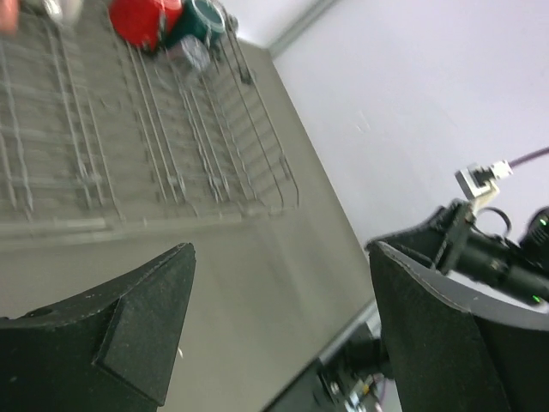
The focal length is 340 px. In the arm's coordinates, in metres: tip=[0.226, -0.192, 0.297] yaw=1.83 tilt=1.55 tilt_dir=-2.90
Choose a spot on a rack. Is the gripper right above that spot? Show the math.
Rack: at (117, 149)
Spot straight below the gripper: (68, 360)
Error right in the picture ~ -0.038 m (as if seen from straight overhead; perspective puts the point's pixel right of the landing spot)
Error up in the picture ~ 0.250 m
Picture right, in the arm's axes = (cos(yaw), sin(yaw)) = (cos(1.83), sin(1.83)) = (-0.256, 0.967)
Picture up, in the arm's axes = (-sin(yaw), cos(yaw)) = (-0.967, -0.256)
Move = error right * picture right + error up * picture up = -0.038 * (-0.256, 0.967) + 0.250 * (-0.967, -0.256) = (-0.232, -0.101) m
New position = tip + move = (0.226, -0.192) + (-0.232, -0.101) = (-0.006, -0.293) m
Distance to move = sqrt((-0.232)**2 + (-0.101)**2) = 0.253 m
Lined up (within 0.02 m)? 0.253 >= 0.02, so no
